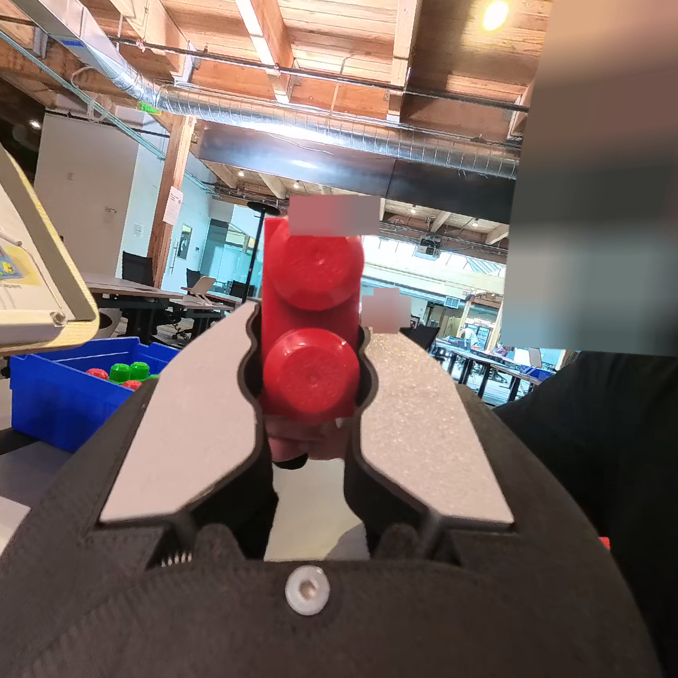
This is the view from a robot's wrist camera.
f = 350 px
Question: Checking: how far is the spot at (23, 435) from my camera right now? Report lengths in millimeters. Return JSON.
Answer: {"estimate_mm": 385}

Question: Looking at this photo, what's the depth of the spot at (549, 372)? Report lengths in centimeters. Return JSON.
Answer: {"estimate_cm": 443.9}

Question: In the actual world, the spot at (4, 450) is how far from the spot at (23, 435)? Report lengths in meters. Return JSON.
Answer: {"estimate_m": 0.037}

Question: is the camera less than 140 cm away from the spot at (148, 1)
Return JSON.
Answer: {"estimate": false}

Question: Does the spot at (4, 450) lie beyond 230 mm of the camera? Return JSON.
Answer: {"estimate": true}

